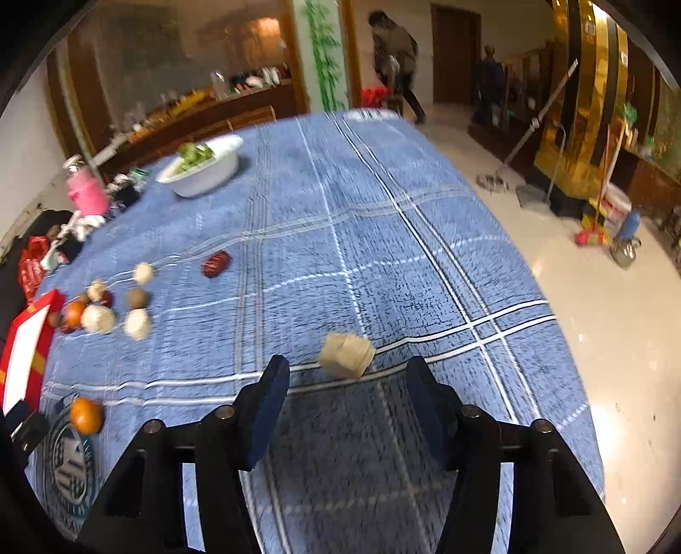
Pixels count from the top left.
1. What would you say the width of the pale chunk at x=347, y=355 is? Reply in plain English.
Width-wise, the pale chunk at x=347, y=355 comes in at 28 mm.
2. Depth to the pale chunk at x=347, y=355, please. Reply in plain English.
Along the camera's viewing axis, the pale chunk at x=347, y=355 is 135 mm out.
